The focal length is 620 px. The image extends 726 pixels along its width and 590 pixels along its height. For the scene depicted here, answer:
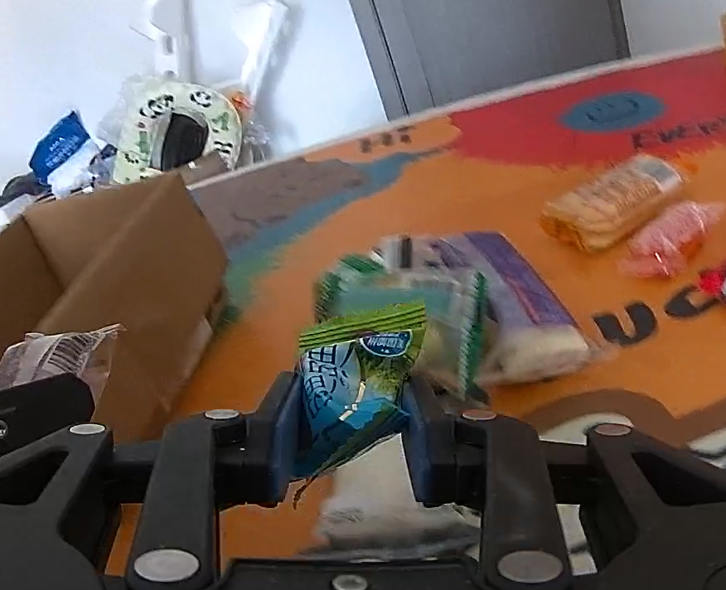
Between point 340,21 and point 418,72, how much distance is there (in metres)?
0.307

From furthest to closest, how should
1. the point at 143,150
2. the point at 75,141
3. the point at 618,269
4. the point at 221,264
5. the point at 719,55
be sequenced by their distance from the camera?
the point at 75,141 > the point at 143,150 > the point at 719,55 > the point at 221,264 > the point at 618,269

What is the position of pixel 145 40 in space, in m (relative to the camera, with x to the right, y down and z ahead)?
(-0.735, -0.849, 1.873)

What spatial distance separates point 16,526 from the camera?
6.0 cm

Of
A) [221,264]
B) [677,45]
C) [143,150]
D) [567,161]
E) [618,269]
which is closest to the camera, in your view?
[618,269]

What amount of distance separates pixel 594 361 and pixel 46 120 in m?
2.277

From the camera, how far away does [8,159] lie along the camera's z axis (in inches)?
83.50

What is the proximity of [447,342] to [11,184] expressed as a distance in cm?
229.5

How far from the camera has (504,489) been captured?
78 mm

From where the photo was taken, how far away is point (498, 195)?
1.423ft

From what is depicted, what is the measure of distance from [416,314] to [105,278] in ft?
0.653

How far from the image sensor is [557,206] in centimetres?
34.9

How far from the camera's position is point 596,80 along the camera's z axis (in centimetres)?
56.3

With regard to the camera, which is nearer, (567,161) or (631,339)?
(631,339)

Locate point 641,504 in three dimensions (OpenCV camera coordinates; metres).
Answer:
(0.035, 0.027, 0.070)

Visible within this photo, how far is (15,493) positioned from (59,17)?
2240 millimetres

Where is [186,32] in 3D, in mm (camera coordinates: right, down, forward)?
(-572, -839, 1817)

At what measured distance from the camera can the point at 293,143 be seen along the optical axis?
2.078 m

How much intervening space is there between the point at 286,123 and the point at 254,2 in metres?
0.430

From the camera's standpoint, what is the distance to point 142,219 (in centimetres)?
32.9

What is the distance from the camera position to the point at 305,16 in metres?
1.841

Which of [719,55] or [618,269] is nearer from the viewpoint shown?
[618,269]

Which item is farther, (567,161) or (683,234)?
(567,161)
